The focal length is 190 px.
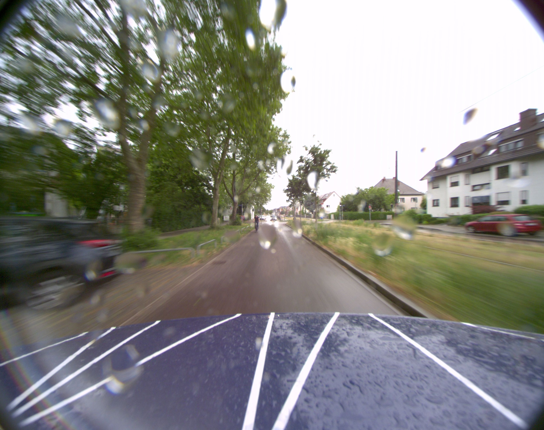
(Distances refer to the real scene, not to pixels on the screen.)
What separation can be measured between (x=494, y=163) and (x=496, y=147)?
249cm

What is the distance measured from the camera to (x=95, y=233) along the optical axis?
394 centimetres

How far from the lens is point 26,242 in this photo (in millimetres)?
3033

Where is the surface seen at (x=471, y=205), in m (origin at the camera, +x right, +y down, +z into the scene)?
(24.62, -1.49, 23.75)

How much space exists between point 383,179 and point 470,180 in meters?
38.4

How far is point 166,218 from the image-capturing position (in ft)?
53.4

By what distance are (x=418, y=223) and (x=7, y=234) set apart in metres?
33.4

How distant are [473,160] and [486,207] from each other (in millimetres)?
7692

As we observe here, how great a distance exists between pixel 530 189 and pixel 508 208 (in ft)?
7.36

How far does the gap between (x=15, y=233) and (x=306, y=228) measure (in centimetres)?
1698

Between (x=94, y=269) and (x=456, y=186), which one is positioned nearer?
(x=94, y=269)

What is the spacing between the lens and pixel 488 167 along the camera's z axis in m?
23.6

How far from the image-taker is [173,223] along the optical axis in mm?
17564

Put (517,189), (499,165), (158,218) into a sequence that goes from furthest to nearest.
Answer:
(499,165) → (517,189) → (158,218)

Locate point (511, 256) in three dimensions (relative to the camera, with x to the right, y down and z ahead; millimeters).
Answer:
(9224, 1496, 7377)

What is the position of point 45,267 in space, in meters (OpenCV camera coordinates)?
(-3.57, 0.79, 2.99)

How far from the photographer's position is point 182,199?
810 inches

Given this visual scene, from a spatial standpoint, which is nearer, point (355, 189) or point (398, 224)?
point (398, 224)

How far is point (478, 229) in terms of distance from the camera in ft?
48.5

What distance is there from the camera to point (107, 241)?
3.91m

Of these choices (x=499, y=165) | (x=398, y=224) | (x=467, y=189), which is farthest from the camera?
(x=398, y=224)

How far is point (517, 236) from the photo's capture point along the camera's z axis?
534 inches

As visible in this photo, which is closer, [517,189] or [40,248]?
[40,248]
